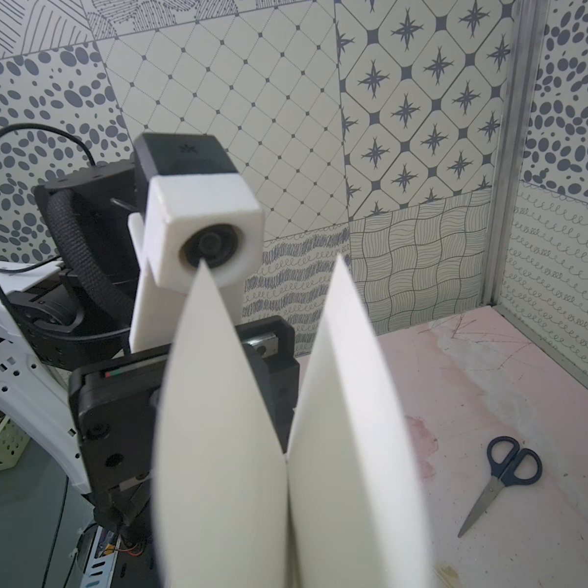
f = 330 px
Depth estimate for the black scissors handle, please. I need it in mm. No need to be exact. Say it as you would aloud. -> four hundred seventy-nine millimetres
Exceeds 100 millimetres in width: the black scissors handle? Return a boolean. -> false
